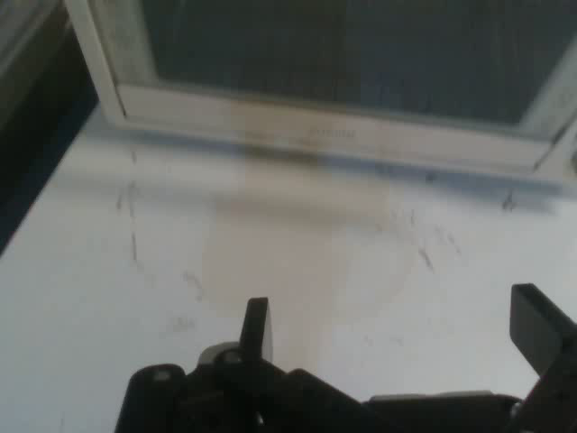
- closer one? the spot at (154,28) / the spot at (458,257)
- the spot at (154,28)
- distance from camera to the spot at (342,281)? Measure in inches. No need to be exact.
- ~19 inches
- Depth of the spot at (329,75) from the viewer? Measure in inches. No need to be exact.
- ~18 inches
